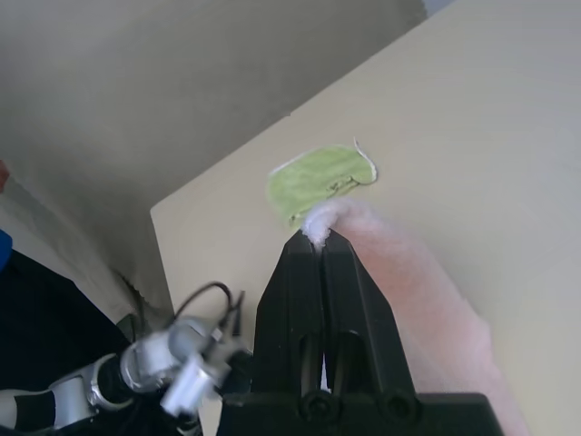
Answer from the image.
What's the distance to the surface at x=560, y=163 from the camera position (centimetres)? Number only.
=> 43
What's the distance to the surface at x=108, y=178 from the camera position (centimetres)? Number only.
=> 111
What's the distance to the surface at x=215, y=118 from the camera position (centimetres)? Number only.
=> 113
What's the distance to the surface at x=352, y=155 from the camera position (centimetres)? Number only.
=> 58
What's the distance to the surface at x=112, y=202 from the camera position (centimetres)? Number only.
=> 115
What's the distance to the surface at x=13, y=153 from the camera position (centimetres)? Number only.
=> 98
